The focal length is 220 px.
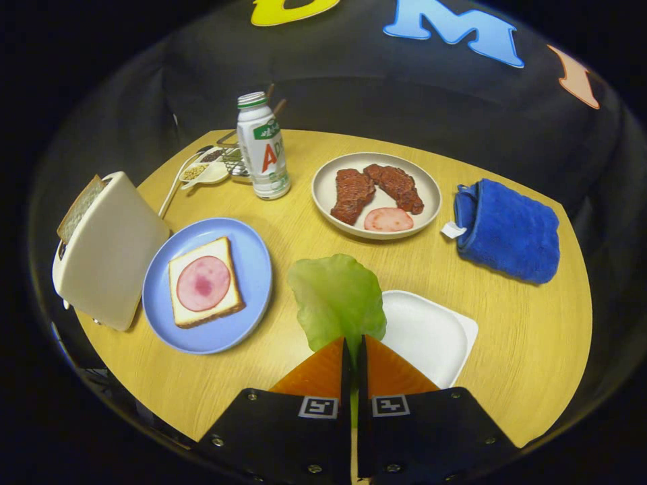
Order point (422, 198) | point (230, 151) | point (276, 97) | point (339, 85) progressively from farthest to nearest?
point (276, 97) > point (339, 85) > point (230, 151) > point (422, 198)

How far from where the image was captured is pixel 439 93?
12.74 inches

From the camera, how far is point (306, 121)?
516mm

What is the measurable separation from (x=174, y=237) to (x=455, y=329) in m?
0.405

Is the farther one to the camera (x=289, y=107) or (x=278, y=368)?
(x=289, y=107)

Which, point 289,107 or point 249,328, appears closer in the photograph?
point 249,328

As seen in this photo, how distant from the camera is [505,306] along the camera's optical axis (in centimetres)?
20.2

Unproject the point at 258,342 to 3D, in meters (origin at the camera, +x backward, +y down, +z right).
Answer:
(-0.217, 0.130, -0.079)

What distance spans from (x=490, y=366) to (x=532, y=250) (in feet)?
0.626

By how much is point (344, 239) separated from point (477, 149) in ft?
1.544

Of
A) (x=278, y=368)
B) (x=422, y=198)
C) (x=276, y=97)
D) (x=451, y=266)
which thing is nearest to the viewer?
(x=278, y=368)

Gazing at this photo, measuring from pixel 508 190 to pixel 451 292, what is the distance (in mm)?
207

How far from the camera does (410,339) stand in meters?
0.198

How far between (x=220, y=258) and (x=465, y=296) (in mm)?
321

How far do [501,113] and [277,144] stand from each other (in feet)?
1.699

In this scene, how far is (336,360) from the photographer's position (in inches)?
4.10

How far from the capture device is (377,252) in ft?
0.904

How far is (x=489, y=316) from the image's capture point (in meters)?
0.200

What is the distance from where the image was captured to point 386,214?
296 mm

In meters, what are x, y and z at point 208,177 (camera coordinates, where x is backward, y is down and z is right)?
(-0.407, -0.161, -0.258)

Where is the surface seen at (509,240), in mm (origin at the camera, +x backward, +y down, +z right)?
(-202, -4, 235)

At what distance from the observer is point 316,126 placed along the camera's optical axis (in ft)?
1.718

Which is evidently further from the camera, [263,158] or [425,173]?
[425,173]
